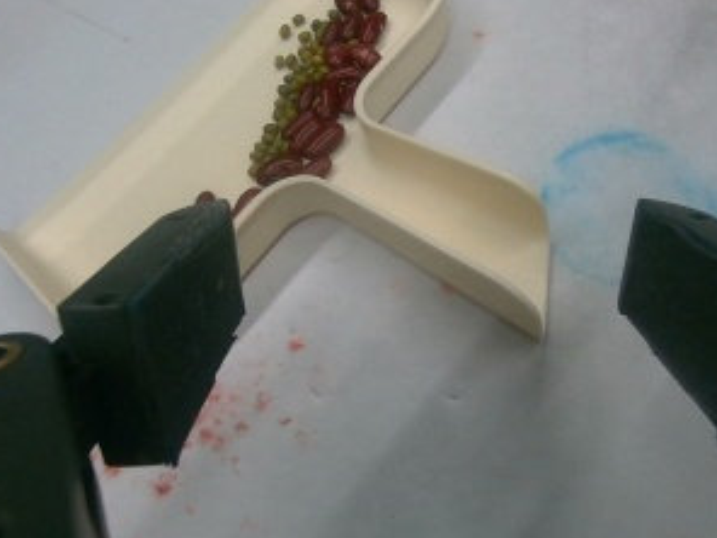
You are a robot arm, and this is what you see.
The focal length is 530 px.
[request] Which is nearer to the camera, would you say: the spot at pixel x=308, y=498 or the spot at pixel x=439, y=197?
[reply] spot at pixel x=308, y=498
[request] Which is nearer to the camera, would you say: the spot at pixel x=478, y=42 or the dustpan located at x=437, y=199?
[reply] dustpan located at x=437, y=199
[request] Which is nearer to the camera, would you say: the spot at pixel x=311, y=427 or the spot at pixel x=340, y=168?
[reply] spot at pixel x=311, y=427
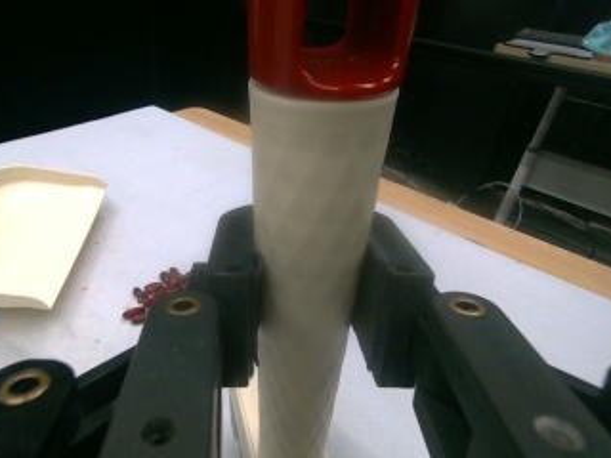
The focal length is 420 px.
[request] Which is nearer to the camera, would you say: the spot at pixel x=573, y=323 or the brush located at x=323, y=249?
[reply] brush located at x=323, y=249
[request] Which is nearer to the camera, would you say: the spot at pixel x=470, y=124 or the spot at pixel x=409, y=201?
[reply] spot at pixel x=409, y=201
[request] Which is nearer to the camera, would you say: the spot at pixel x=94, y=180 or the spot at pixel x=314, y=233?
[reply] spot at pixel x=314, y=233
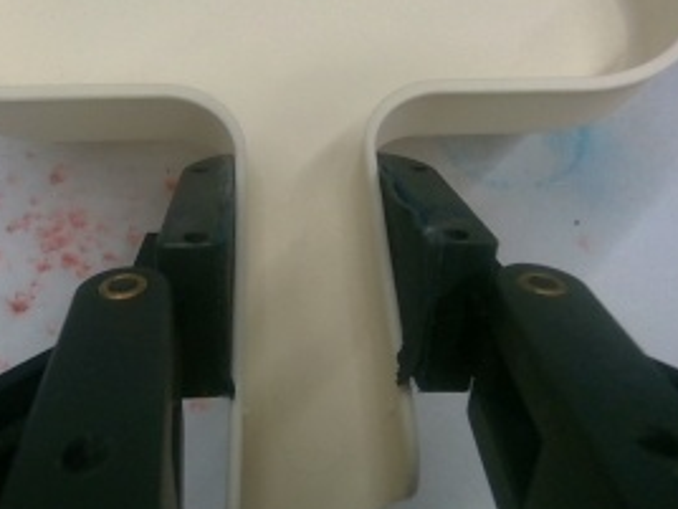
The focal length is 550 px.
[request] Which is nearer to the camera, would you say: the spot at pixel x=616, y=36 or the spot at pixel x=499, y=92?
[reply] spot at pixel x=499, y=92
